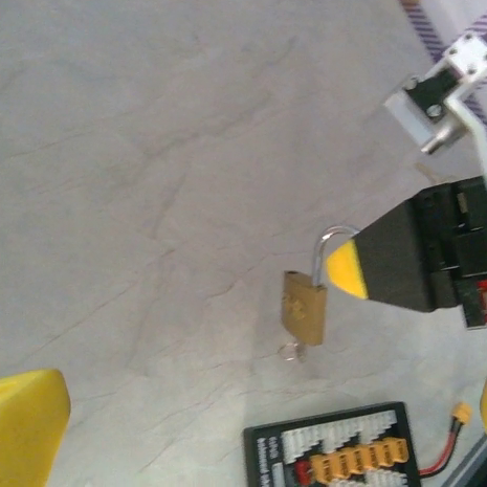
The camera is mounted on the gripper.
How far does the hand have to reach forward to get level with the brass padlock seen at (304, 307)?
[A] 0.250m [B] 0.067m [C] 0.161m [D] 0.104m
C
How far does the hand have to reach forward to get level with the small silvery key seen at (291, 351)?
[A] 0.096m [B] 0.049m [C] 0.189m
C
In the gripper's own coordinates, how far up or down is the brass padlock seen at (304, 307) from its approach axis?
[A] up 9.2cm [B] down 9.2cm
B
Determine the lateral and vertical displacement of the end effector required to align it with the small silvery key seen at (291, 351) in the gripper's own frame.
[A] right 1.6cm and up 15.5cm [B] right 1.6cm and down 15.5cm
B
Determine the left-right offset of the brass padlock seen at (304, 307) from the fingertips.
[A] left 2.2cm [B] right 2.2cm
B
